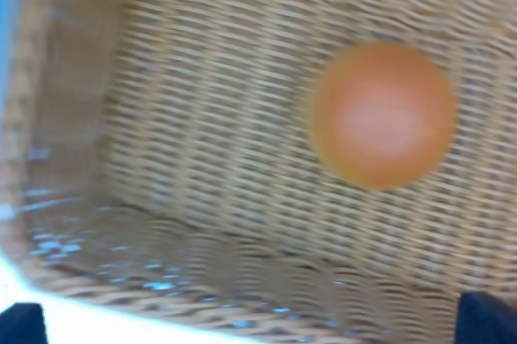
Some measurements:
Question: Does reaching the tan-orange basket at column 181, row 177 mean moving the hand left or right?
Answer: Left.

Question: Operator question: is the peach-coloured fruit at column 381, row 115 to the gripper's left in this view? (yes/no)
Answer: No.

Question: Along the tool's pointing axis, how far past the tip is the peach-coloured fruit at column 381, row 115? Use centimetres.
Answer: Approx. 12.7 cm.

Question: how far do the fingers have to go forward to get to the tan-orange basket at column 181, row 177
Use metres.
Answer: Approx. 0.154 m.

